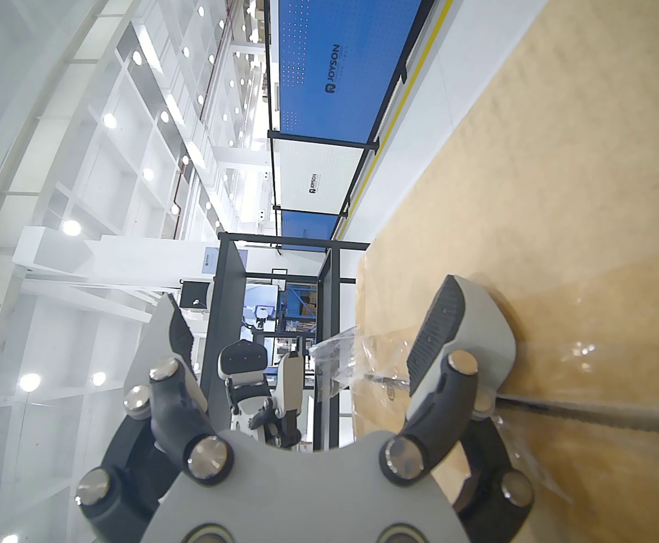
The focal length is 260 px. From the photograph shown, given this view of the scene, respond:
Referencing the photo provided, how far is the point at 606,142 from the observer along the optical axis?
2.47 inches

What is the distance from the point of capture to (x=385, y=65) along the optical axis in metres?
1.985

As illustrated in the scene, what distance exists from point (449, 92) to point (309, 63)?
42.58 inches

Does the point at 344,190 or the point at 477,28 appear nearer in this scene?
the point at 477,28

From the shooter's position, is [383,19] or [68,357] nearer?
[383,19]

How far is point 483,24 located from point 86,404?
611.4 cm

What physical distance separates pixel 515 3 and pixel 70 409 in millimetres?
6023

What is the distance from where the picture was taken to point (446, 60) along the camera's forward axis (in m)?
1.573

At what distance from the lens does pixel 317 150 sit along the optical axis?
2570mm

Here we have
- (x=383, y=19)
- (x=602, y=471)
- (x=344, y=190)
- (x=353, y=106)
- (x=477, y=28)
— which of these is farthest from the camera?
(x=344, y=190)

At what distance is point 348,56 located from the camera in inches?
74.89

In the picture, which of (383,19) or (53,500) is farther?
(53,500)

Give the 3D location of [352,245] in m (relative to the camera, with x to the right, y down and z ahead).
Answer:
(0.069, -0.067, 0.812)

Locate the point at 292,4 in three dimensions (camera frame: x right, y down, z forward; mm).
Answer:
(-241, -1734, 1588)

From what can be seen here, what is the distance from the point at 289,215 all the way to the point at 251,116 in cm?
412.2

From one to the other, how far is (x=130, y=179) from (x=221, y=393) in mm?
5113

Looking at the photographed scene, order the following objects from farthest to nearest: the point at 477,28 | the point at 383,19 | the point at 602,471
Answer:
the point at 383,19 → the point at 477,28 → the point at 602,471

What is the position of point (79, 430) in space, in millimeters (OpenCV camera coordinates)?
(-3713, 2380, 3630)

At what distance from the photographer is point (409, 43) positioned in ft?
6.079

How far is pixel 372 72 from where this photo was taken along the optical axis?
6.649ft

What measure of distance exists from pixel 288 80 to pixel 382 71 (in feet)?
2.478

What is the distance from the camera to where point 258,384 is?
312 mm

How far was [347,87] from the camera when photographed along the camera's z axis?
2.114m
